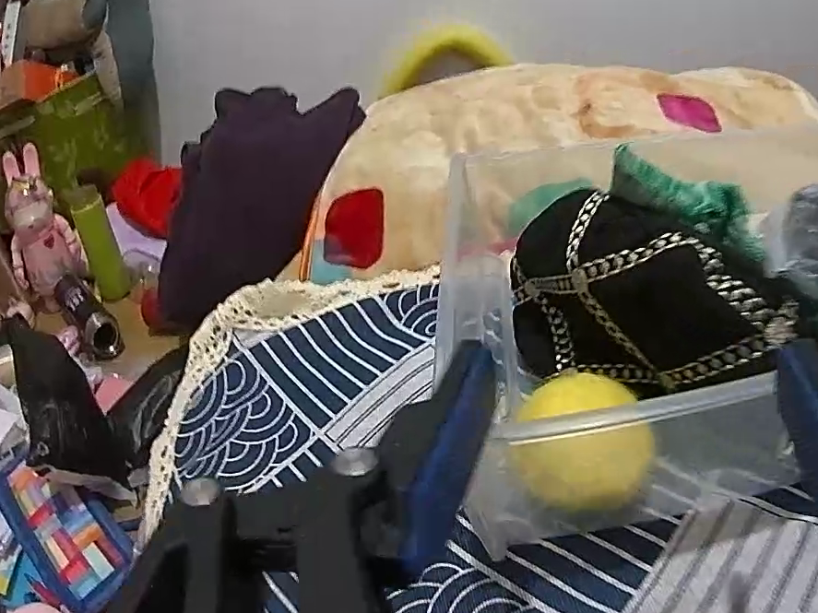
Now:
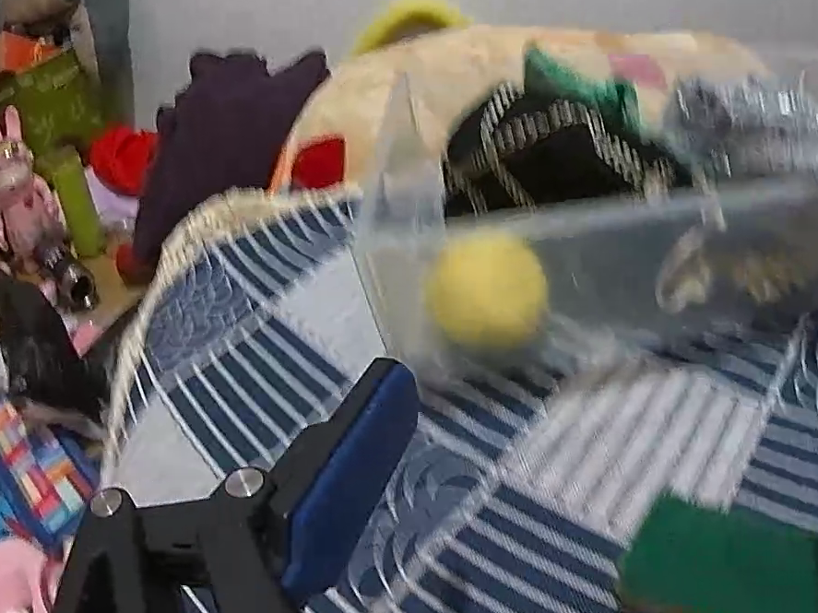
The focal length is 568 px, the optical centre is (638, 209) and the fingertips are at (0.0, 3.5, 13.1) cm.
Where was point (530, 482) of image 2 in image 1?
out of view
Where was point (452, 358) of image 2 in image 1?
[545, 521]
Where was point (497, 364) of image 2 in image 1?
[597, 524]
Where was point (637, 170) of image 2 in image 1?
[760, 312]
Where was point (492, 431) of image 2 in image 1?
[596, 596]
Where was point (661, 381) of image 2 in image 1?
[776, 532]
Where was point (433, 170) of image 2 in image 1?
[499, 267]
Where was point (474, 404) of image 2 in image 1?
[573, 564]
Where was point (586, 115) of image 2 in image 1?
[691, 234]
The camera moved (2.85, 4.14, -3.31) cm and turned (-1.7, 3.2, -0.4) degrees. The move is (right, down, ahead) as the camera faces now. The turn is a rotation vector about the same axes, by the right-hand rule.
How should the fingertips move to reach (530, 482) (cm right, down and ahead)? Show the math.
Match in image 1: out of view, so can't triangulate
Depth by eye ≈ 17.5 cm
Right of the camera ≈ -3.7 cm
Down from the camera ≈ 9.3 cm
From the fingertips = (right, down, depth) - fingertips = (-3.7, 9.3, 17.5) - (0.0, 3.5, 13.1) = (-3.7, 5.8, 4.4) cm
Between the fingers? no
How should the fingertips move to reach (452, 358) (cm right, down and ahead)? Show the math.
Match in image 1: (545, 521)
Lens distortion: too large to triangulate
Depth by eye ≈ 19.7 cm
Right of the camera ≈ -6.9 cm
Down from the camera ≈ 5.5 cm
From the fingertips = (right, down, depth) - fingertips = (-6.9, 5.5, 19.7) - (0.0, 3.5, 13.1) = (-6.9, 2.0, 6.6) cm
Between the fingers? no
